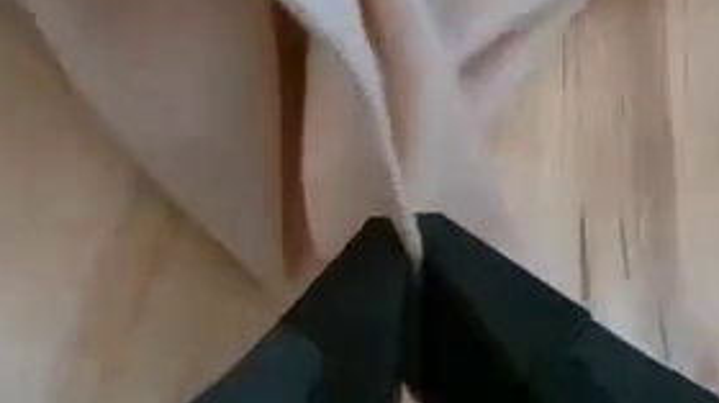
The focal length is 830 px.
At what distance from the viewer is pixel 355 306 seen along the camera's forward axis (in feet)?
0.257

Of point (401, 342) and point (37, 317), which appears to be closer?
point (401, 342)

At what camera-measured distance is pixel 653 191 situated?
218mm

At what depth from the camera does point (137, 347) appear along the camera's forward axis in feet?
0.445

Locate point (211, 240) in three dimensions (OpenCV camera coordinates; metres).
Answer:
(-0.026, 0.007, 0.149)

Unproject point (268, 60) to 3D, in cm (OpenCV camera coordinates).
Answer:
(-1.5, -2.3, 13.2)

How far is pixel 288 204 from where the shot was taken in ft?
0.471

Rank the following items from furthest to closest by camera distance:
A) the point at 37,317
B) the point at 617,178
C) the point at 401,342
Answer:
the point at 617,178
the point at 37,317
the point at 401,342

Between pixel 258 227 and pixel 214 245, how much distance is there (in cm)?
1.0

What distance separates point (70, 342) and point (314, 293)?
6.5 centimetres

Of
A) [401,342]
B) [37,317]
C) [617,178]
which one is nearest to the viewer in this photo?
[401,342]

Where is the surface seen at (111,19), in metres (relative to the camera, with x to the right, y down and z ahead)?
(-0.041, -0.030, 0.134)

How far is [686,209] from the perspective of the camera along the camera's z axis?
0.221 metres

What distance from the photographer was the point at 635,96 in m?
0.230

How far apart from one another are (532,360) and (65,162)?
3.86 inches

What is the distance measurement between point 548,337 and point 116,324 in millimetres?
84

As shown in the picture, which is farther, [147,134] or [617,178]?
[617,178]

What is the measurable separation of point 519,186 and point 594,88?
1.85 inches

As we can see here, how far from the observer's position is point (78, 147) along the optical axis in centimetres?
14.3

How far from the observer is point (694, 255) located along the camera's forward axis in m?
0.216

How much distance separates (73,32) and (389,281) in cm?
8.0

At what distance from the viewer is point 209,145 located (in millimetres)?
140

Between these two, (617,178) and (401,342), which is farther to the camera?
(617,178)
